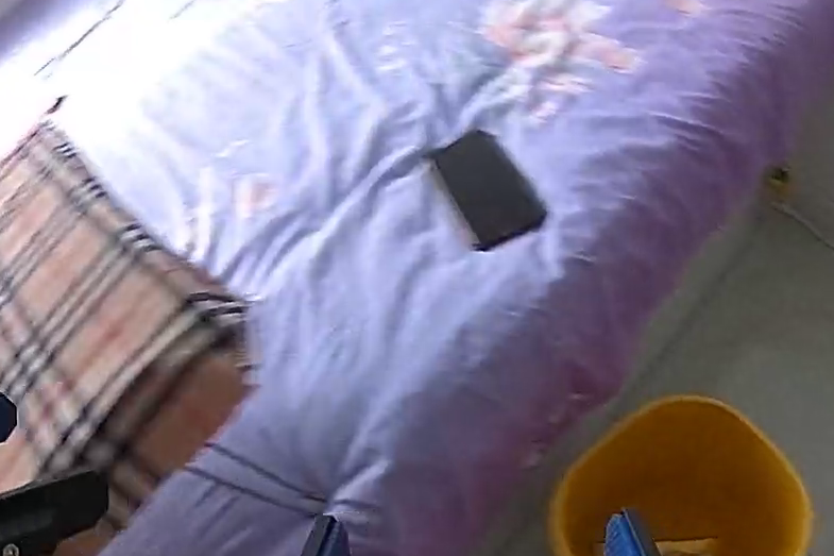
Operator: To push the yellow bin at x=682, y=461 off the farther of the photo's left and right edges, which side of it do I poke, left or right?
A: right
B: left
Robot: A
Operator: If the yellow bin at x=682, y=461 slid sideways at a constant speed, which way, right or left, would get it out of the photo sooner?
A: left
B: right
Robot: B
